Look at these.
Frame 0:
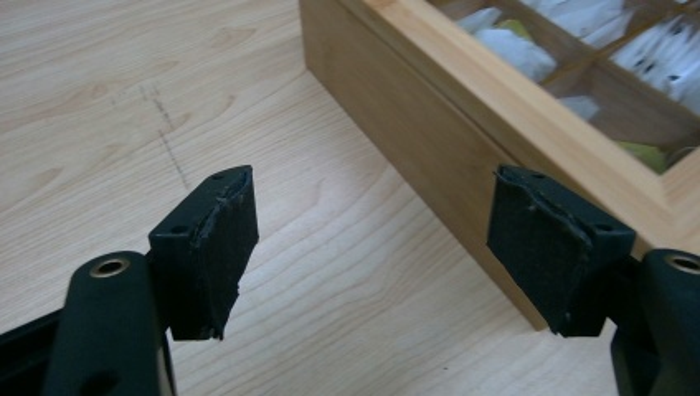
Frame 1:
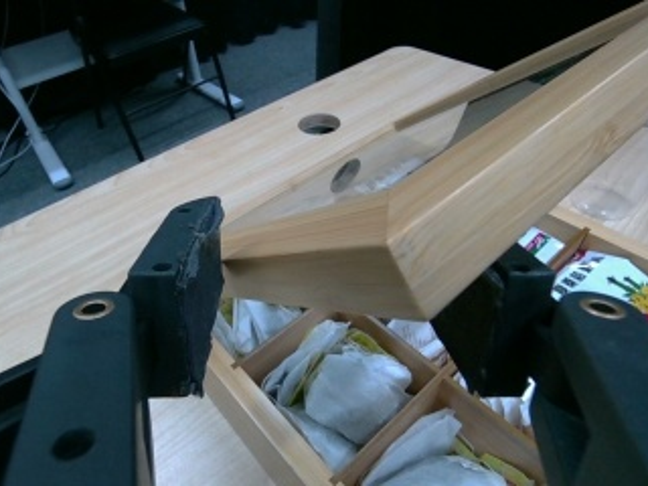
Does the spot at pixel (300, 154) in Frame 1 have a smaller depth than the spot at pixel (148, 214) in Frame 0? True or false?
false
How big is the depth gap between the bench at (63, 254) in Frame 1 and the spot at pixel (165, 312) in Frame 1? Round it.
~29 cm
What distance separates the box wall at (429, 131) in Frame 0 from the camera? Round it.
~17 cm
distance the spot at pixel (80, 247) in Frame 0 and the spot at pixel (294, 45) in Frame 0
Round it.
~20 cm
